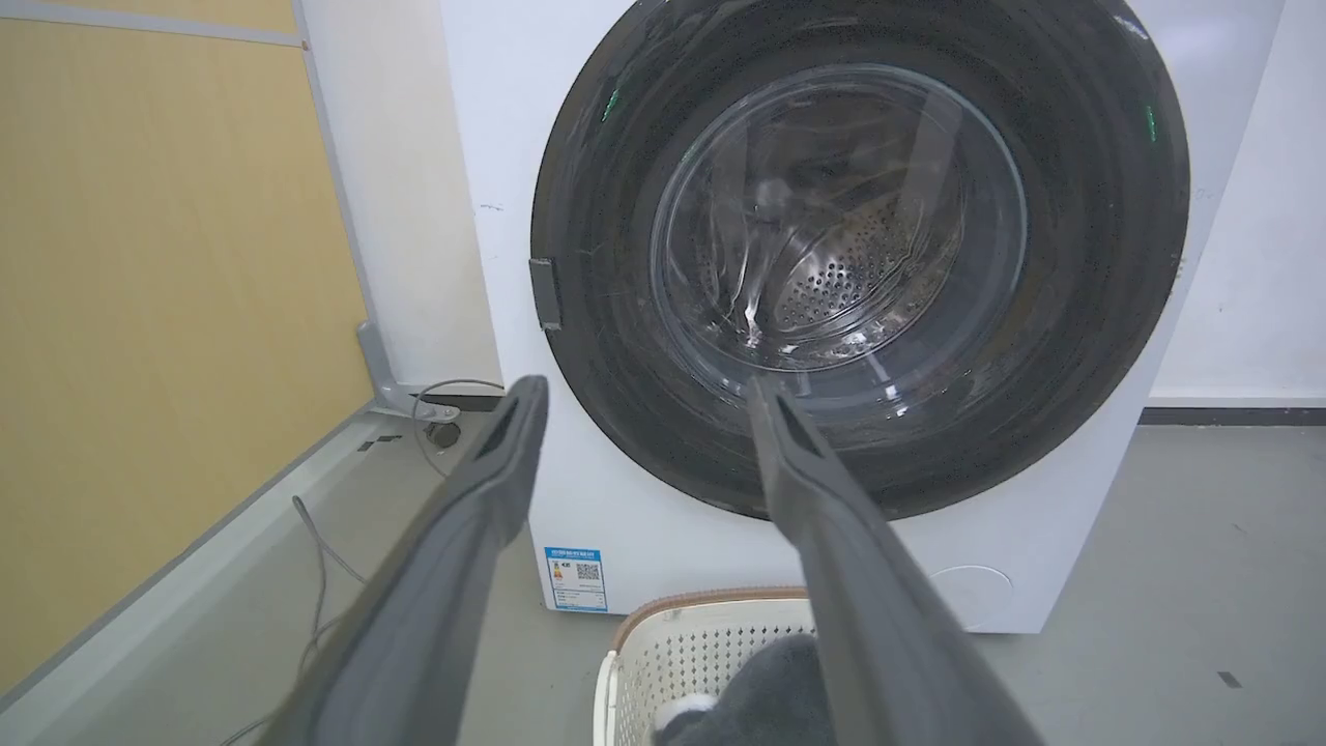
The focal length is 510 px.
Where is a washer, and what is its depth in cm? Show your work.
Location: (863, 198)
Edge pixels: (492, 316), (1176, 316)
Size in the image = 1176 - 492 = 684 px
Physical size ~ 60.2 cm
Depth = focal length * physical size / size in the image = 510 * 60.2 / 684 = 44.9 cm
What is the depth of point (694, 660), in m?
0.54
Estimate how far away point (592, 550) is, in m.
0.60
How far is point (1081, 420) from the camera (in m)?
0.41
